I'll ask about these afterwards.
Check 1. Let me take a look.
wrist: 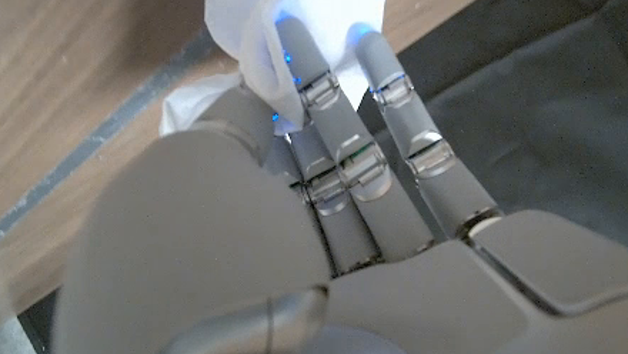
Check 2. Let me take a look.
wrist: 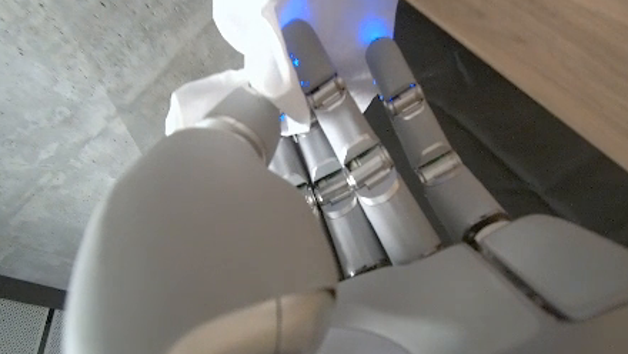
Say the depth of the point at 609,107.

~316 mm

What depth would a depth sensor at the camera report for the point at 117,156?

~991 mm

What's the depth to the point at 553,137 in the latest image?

~409 mm

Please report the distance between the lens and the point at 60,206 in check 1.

~300 mm

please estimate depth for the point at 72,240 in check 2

~1146 mm

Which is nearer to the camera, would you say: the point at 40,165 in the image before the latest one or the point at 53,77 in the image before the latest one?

the point at 53,77 in the image before the latest one

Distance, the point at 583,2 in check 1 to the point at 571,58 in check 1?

~54 mm

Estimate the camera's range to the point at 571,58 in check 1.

~346 mm

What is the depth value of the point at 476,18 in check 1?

~378 mm

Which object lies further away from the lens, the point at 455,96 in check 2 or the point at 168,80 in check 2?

the point at 168,80 in check 2

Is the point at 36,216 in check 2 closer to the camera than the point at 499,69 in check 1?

no

